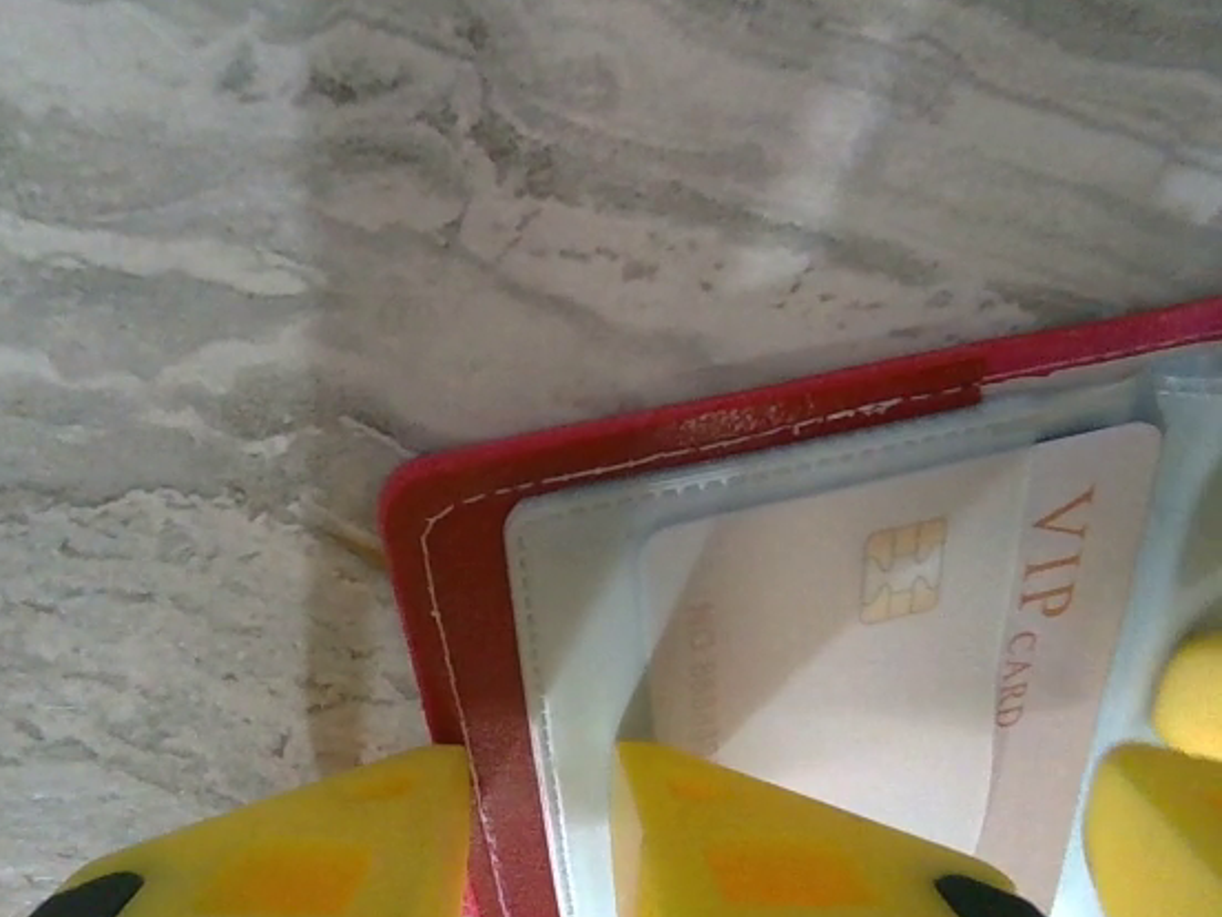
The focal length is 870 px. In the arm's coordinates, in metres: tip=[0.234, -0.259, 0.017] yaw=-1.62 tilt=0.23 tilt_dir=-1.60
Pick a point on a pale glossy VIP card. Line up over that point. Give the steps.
Pale glossy VIP card: pixel (844, 663)
Where the gripper would land: (536, 791)
Offset right in the picture ~ 0.033 m
Offset up in the picture ~ 0.012 m
Picture right, in the arm's axes = (cos(yaw), sin(yaw)) = (cos(-1.62), sin(-1.62)) = (-0.049, -0.999)
Picture up, in the arm's axes = (-sin(yaw), cos(yaw)) = (0.999, -0.049)
Move = offset right * picture right + offset up * picture up = 0.033 * (-0.049, -0.999) + 0.012 * (0.999, -0.049) = (0.010, -0.034) m
Target = tip + move = (0.234, -0.259) + (0.010, -0.034) = (0.244, -0.293) m
Distance to move = sqrt(0.010**2 + (-0.034)**2) = 0.035 m
Lined up to begin with (within 0.02 m)? 0.035 >= 0.02, so no
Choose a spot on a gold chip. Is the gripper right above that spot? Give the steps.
Gold chip: pixel (906, 570)
Where the gripper would land: (536, 791)
Offset right in the picture ~ 0.039 m
Offset up in the picture ~ 0.023 m
Picture right, in the arm's axes = (cos(yaw), sin(yaw)) = (cos(-1.62), sin(-1.62)) = (-0.049, -0.999)
Picture up, in the arm's axes = (-sin(yaw), cos(yaw)) = (0.999, -0.049)
Move = offset right * picture right + offset up * picture up = 0.039 * (-0.049, -0.999) + 0.023 * (0.999, -0.049) = (0.021, -0.040) m
Target = tip + move = (0.234, -0.259) + (0.021, -0.040) = (0.255, -0.299) m
Distance to move = sqrt(0.021**2 + (-0.040)**2) = 0.045 m
Lined up (within 0.02 m)? 0.045 >= 0.02, so no
